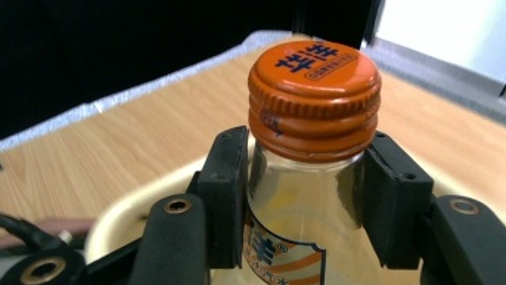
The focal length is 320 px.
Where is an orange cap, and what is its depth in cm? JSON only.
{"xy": [314, 98], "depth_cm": 6.6}
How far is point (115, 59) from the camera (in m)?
1.14
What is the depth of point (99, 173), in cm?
35.5
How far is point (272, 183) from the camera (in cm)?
8.0
